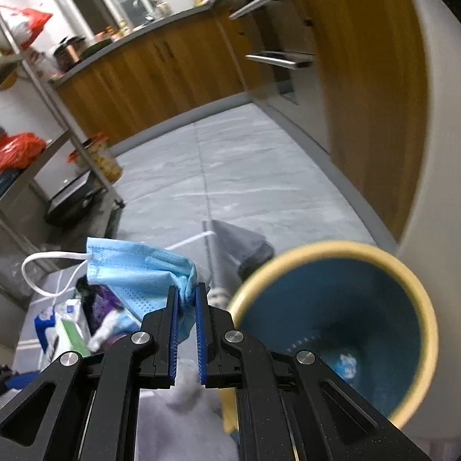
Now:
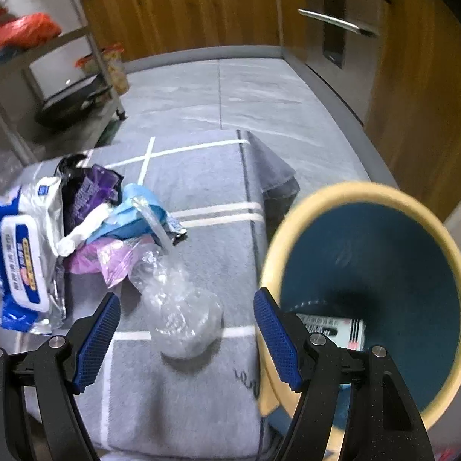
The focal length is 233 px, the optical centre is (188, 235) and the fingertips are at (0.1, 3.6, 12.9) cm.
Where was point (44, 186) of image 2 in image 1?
[70, 305]
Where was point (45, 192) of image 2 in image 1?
[72, 310]
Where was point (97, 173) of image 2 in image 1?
[104, 291]
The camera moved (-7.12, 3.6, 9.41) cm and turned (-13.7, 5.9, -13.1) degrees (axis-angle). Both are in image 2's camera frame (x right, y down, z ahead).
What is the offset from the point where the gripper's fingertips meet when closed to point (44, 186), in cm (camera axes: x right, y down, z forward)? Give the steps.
Same point in image 1: (70, 305)
Lens distortion: too large to triangulate
Depth ~ 18.9 cm
Right of the camera ~ -13.8 cm
Down from the camera ~ -4.8 cm
Offset = (right, down, depth) - fingertips = (-13.8, -4.8, 18.9) - (0.1, 3.6, 12.9) = (-13.9, -8.4, 6.0) cm
Would closing now pinch that exact spot? no
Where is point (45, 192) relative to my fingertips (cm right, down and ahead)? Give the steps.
Same point in image 1: (72, 310)
Lens distortion: too large to triangulate
Depth ~ 18.7 cm
Right of the camera ~ -13.5 cm
Down from the camera ~ -4.1 cm
Offset = (right, down, depth) - fingertips = (-13.5, -4.1, 18.7) - (0.1, 3.6, 12.9) = (-13.6, -7.7, 5.8) cm
Would closing now pinch that exact spot? no
